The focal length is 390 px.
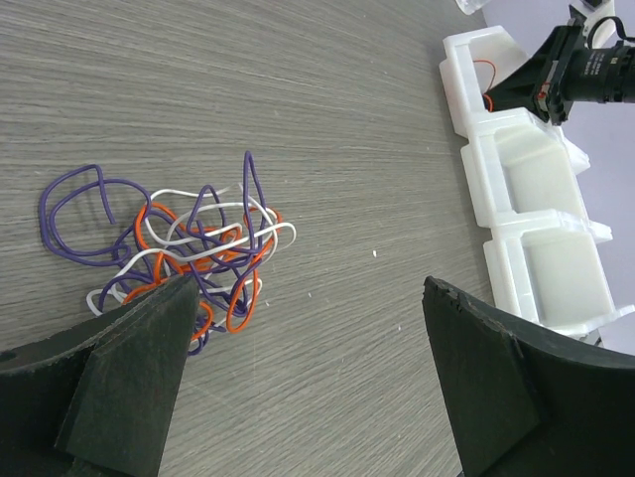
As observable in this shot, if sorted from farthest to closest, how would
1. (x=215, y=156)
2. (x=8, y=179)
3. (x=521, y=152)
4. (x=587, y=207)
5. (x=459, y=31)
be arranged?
(x=587, y=207) > (x=459, y=31) > (x=521, y=152) > (x=215, y=156) > (x=8, y=179)

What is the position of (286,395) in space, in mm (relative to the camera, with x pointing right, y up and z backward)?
(-18, -88, -221)

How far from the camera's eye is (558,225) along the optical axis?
1.349 feet

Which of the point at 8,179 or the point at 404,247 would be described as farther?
the point at 404,247

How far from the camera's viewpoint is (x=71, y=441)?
7.2cm

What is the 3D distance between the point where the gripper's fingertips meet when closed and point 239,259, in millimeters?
53

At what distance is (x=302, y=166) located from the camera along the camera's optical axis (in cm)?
27.9

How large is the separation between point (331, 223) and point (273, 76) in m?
0.12

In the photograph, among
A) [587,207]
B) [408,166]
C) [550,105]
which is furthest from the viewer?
[587,207]

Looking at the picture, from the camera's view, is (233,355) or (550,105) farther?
(550,105)

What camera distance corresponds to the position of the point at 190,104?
228 millimetres

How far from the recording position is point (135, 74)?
0.21 meters

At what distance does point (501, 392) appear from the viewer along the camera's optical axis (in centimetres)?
8.9

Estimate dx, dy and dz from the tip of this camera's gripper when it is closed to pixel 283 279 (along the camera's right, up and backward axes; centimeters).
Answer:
(-1.8, -0.6, -9.2)

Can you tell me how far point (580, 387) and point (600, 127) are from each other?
763 millimetres

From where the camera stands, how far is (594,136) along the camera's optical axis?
0.66 meters

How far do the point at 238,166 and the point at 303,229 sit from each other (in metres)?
0.06

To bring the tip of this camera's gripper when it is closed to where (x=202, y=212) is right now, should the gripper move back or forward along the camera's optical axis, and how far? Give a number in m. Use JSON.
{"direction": "forward", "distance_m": 0.067}

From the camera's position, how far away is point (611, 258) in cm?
65.5

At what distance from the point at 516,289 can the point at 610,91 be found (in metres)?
0.24

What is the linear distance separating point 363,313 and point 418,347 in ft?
0.22

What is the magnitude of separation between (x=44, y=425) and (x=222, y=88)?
0.734ft

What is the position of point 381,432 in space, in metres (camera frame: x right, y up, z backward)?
(0.043, -0.131, -0.264)

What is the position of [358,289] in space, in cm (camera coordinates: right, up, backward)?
(2.9, -3.6, -28.5)

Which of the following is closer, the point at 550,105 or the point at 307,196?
the point at 307,196

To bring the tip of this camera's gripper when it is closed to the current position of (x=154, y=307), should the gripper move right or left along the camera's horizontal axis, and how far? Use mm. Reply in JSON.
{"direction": "left", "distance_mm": 43}

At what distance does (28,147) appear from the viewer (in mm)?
166
